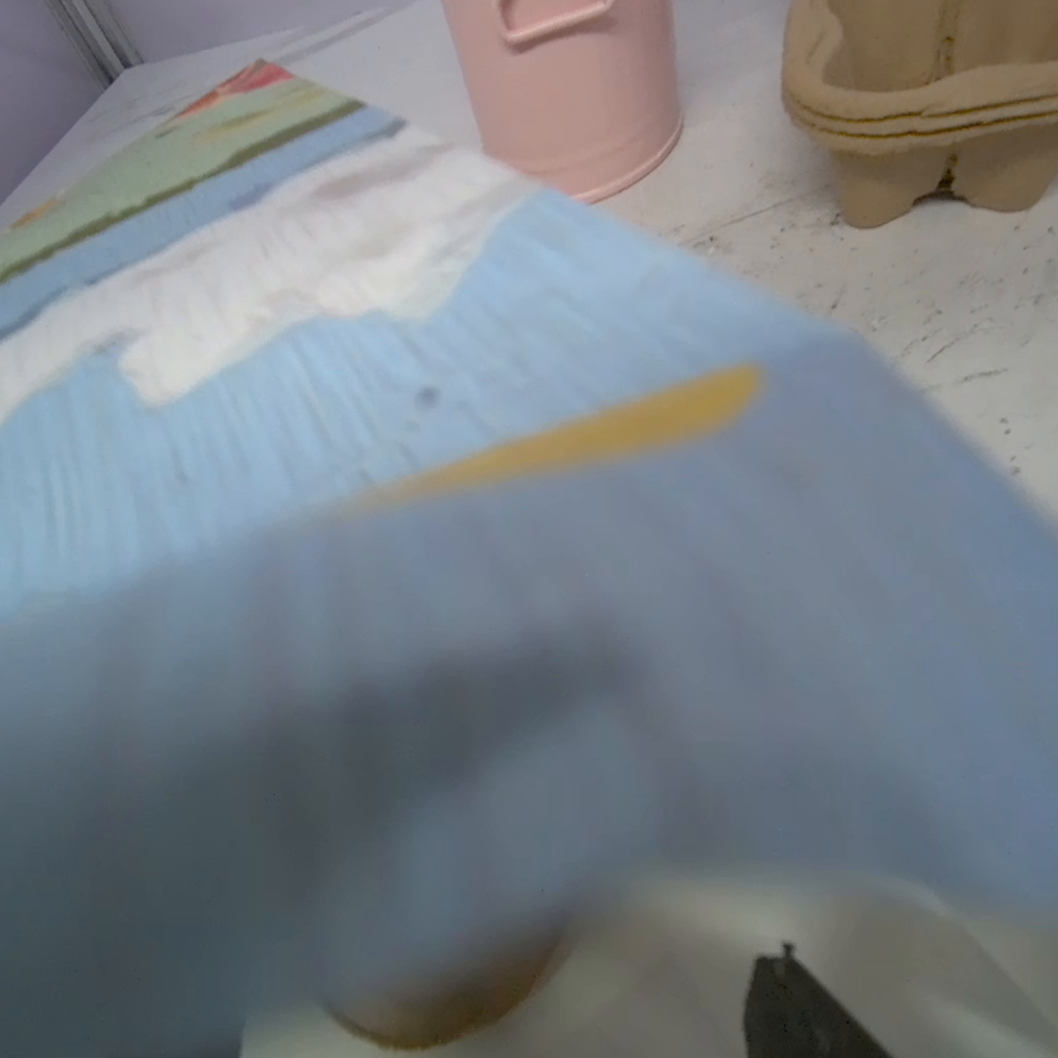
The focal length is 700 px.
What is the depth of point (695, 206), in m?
0.287
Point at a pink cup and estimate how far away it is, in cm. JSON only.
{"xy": [569, 57], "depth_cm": 26.6}
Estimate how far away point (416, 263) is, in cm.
7.8
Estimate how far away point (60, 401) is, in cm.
8.5
